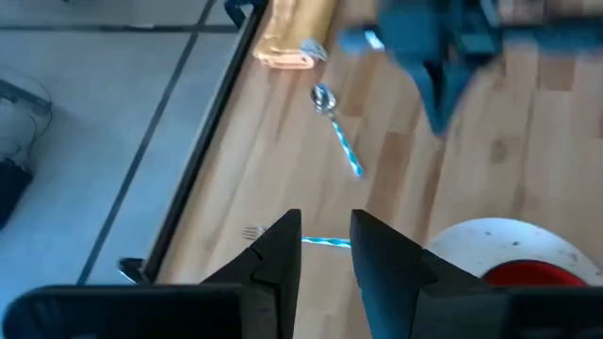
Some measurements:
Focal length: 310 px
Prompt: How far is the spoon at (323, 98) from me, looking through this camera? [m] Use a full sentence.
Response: The depth of the spoon at (323, 98) is 0.52 meters.

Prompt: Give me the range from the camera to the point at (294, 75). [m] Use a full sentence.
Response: The point at (294, 75) sits 0.57 meters from the camera.

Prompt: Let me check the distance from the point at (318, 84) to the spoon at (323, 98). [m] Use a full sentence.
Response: The straight-line distance between the point at (318, 84) and the spoon at (323, 98) is 0.04 meters.

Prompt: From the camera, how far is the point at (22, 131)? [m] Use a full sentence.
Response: The point at (22, 131) sits 2.45 meters from the camera.

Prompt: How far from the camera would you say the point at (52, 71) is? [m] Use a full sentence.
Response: Relative to the camera, the point at (52, 71) sits at a depth of 2.70 meters.

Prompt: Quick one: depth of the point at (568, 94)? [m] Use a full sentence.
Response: The point at (568, 94) has a depth from the camera of 0.40 meters.

